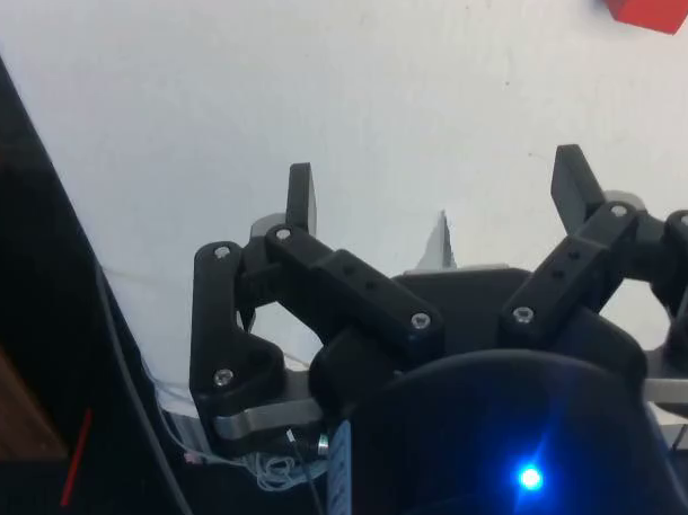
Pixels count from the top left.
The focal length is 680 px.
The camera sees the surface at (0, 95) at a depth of 120.7 cm.
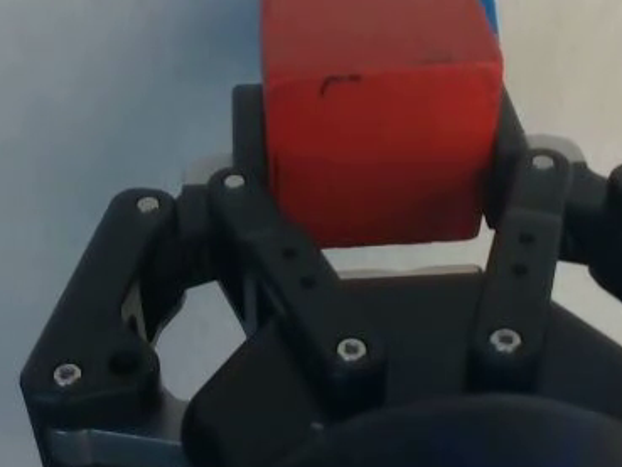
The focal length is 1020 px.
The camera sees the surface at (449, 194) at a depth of 20.3 cm.
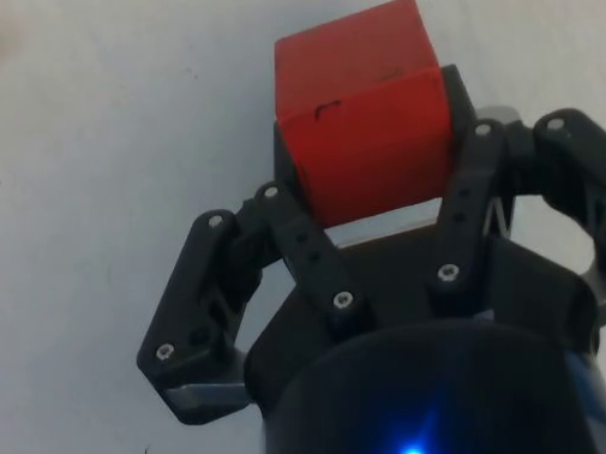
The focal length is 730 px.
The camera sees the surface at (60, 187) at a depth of 39.9 cm.
